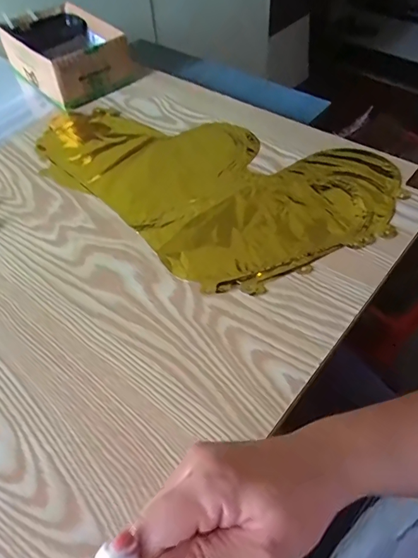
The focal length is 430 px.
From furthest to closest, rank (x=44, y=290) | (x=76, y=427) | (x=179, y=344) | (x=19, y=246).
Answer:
(x=19, y=246) > (x=44, y=290) > (x=179, y=344) > (x=76, y=427)

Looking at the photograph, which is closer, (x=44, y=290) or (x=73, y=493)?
(x=73, y=493)

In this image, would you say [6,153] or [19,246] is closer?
[19,246]

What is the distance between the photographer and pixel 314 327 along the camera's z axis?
378 mm

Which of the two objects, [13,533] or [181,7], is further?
[181,7]

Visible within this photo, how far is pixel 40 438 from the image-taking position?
1.096 ft

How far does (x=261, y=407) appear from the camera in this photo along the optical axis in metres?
0.336

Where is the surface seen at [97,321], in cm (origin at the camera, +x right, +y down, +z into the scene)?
(-10.3, 3.9, 40.0)

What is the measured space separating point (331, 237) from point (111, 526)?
31.9cm

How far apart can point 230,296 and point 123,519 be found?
0.651 feet

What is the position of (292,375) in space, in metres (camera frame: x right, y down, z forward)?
(0.067, 0.078, 0.351)

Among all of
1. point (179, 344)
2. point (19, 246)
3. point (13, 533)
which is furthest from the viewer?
point (19, 246)

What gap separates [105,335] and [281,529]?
233 mm

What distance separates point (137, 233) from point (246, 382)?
20.0cm

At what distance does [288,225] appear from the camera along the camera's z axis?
449 millimetres

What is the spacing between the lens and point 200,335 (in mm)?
382

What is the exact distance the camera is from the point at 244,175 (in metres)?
0.515

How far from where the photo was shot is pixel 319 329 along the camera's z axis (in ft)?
1.234

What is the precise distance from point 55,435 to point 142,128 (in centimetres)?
42.4

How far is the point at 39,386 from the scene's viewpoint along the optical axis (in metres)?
0.363

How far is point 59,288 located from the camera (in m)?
0.427

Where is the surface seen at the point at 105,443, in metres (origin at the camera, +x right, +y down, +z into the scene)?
(-0.078, 0.124, 0.329)

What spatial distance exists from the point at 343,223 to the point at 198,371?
0.223 metres
